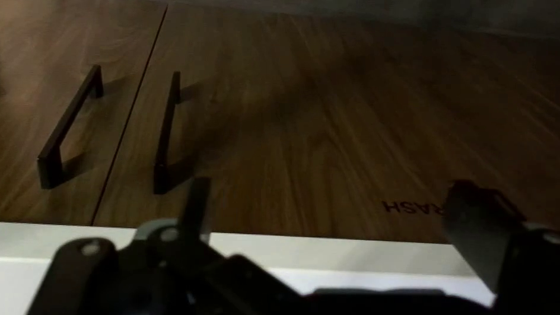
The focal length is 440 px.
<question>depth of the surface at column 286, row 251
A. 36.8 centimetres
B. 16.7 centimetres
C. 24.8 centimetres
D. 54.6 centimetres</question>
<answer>A. 36.8 centimetres</answer>
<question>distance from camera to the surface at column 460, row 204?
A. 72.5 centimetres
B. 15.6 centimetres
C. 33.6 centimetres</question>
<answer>B. 15.6 centimetres</answer>
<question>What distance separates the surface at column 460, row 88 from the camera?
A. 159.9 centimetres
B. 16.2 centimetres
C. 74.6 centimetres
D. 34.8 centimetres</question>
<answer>C. 74.6 centimetres</answer>
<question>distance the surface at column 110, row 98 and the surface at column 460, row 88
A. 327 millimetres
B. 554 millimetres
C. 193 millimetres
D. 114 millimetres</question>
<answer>B. 554 millimetres</answer>
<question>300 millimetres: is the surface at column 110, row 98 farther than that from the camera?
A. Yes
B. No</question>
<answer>A. Yes</answer>
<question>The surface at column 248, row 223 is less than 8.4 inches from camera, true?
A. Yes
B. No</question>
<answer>B. No</answer>
